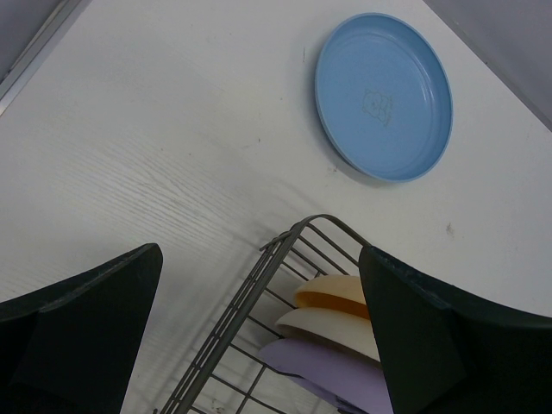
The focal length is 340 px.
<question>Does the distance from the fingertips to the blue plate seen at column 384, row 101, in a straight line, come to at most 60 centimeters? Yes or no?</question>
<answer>Yes</answer>
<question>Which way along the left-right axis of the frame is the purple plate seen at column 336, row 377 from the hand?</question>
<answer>Right</answer>
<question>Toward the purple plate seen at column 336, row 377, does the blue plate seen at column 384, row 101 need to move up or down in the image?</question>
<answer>Down</answer>
